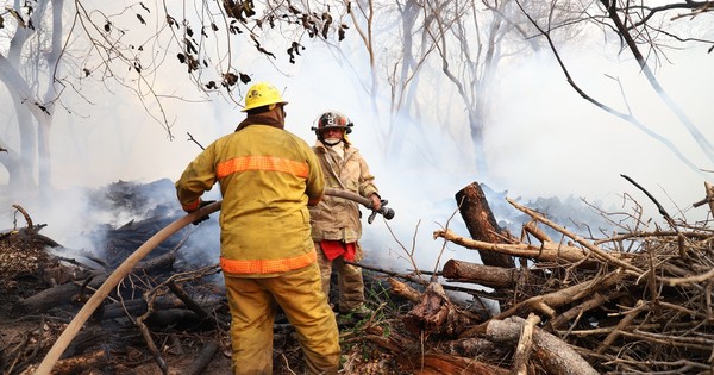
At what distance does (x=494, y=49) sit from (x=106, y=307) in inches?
498

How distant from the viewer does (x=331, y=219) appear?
3.94 meters

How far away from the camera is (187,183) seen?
2.75m

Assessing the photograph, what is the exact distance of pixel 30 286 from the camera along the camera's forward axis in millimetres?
4750

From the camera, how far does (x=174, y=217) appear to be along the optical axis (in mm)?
7133

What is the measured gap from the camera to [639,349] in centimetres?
245

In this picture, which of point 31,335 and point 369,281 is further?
point 369,281

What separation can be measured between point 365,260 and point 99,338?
3.76 meters

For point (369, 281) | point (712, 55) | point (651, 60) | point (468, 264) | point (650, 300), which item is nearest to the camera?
point (650, 300)

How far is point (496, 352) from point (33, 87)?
12.5 metres

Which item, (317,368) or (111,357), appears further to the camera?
(111,357)

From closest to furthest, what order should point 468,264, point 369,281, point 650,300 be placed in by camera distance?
point 650,300
point 468,264
point 369,281

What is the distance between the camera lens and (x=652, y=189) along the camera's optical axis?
1055 cm

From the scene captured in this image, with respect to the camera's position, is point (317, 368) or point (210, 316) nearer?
point (317, 368)

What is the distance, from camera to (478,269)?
128 inches

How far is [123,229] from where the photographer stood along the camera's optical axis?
6.74m

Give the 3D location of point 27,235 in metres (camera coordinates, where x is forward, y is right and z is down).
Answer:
(5.24, -3.71, 0.54)

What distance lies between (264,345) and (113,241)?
180 inches

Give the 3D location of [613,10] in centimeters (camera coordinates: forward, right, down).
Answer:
(261, 144, -100)

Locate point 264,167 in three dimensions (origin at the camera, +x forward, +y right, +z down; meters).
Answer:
(2.74, -0.54, -0.12)

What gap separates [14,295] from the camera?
454cm

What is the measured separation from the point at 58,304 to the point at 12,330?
377 millimetres

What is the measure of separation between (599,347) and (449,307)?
860 millimetres
